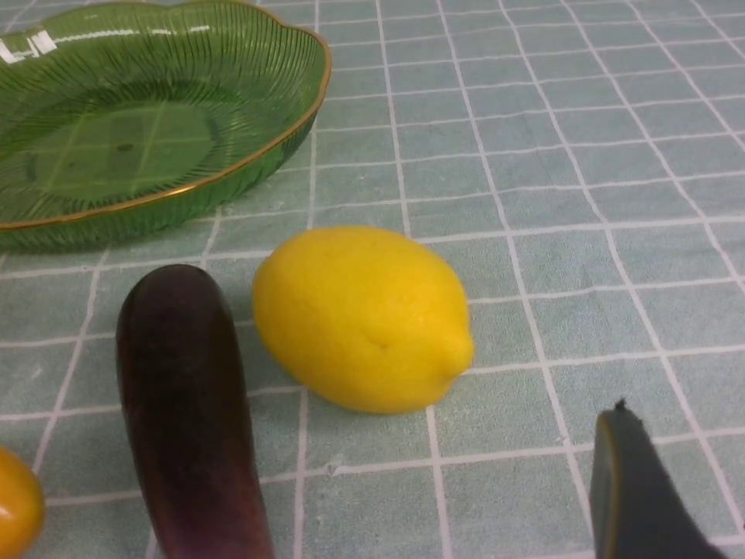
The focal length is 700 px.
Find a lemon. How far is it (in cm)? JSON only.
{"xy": [363, 318], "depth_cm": 23.2}
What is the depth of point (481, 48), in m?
0.495
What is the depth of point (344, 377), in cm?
24.0
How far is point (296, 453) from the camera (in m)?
0.262
